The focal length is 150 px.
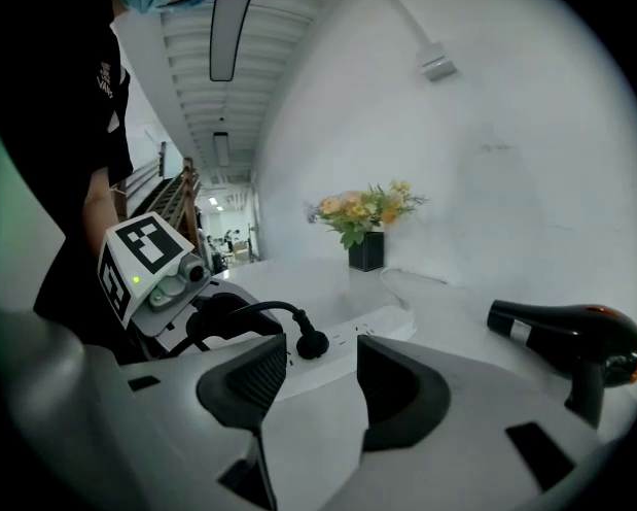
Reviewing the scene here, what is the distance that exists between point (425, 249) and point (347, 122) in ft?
1.91

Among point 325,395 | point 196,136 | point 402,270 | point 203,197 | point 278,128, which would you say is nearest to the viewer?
point 325,395

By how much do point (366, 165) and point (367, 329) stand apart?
0.54 meters

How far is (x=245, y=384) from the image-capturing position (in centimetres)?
5.7

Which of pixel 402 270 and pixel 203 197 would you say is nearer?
pixel 402 270

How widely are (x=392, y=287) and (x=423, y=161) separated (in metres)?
0.34

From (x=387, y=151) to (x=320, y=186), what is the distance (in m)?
0.43

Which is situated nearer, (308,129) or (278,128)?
(308,129)

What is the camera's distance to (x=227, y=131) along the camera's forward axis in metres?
1.73

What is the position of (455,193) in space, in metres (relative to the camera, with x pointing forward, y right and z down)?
(0.279, 0.319, -0.147)

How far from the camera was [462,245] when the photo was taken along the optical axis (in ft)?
0.94

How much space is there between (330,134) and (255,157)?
2.29 meters

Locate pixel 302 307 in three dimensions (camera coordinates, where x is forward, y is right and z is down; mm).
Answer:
(315, -35, 109)

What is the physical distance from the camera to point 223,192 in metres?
3.04

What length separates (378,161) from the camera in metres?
0.45

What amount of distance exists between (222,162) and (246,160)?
1.627 feet

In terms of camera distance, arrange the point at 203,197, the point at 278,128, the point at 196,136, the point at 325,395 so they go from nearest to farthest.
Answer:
1. the point at 325,395
2. the point at 278,128
3. the point at 196,136
4. the point at 203,197

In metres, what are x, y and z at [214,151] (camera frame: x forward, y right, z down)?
(2.102, -1.787, -1.792)

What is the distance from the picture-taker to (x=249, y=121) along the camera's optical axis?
1.65 m

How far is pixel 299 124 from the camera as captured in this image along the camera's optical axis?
865 mm

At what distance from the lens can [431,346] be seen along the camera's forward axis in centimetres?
16.7

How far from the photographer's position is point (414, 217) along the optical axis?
1.284 feet

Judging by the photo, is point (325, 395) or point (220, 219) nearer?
point (325, 395)
